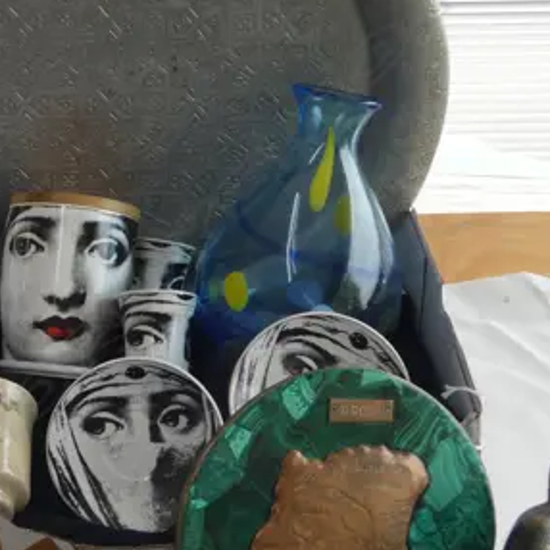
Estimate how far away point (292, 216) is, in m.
0.726
